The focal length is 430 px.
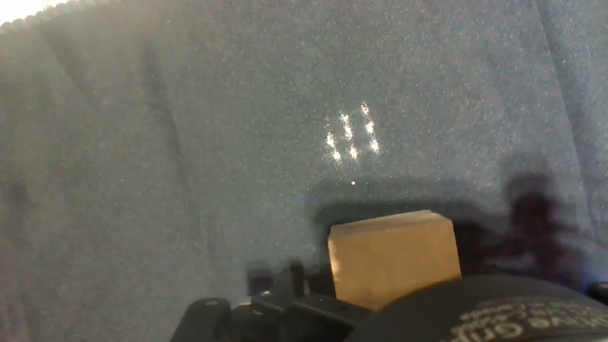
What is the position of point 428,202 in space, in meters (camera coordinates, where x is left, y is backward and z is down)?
(-0.070, -0.253, 0.018)

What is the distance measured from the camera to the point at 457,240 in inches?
9.91

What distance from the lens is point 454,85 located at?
0.828ft

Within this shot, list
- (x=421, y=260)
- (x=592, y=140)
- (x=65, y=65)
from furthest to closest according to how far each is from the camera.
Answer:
(x=65, y=65), (x=592, y=140), (x=421, y=260)

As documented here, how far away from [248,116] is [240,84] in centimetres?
2.0

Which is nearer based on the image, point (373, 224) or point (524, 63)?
point (373, 224)

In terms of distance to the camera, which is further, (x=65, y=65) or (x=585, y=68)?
(x=65, y=65)

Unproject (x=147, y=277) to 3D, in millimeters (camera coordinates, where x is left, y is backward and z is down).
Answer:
(99, -263, 64)

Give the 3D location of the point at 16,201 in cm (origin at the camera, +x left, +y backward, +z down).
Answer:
(18.3, -26.9, 1.8)

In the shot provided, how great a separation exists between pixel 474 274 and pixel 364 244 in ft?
0.30

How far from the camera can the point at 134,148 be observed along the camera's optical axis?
0.869ft

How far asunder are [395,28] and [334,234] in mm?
130

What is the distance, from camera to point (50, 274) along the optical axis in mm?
267

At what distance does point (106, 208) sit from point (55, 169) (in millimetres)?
41

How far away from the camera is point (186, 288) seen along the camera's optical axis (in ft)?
0.86

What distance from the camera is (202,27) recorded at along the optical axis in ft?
0.86

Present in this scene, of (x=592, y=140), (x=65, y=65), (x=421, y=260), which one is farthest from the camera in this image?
(x=65, y=65)

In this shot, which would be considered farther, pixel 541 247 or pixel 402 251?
pixel 541 247

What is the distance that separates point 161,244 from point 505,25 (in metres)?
0.24

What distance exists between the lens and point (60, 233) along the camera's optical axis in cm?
26.7

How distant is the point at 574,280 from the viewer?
24.7cm

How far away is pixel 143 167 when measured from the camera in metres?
0.26

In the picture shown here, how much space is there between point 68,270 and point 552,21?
32.5cm
